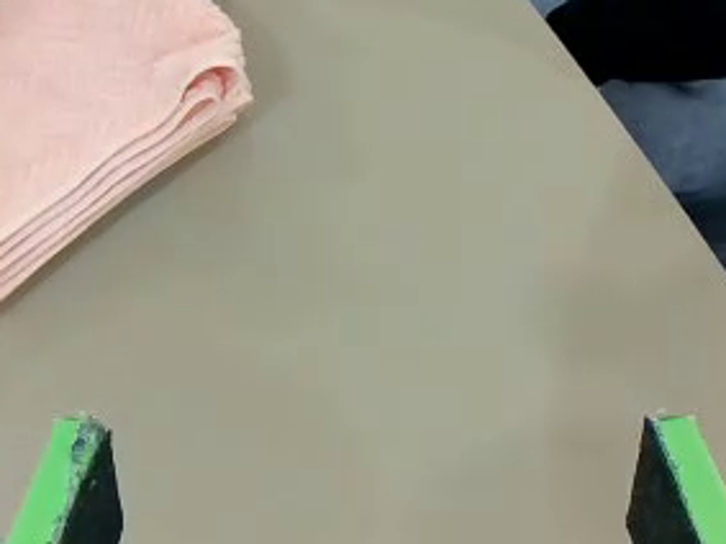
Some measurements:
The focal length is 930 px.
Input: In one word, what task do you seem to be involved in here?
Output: Folding
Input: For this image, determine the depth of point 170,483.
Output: 23.9 in.
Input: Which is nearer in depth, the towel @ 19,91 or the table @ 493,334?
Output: The towel.
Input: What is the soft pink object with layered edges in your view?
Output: It is a folded piece of cloth, like a towel.
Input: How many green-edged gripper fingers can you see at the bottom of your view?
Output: Two fingers
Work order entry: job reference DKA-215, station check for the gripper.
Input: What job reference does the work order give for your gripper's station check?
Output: The job reference is DKA-215.
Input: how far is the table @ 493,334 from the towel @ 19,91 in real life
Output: 14.1 in.
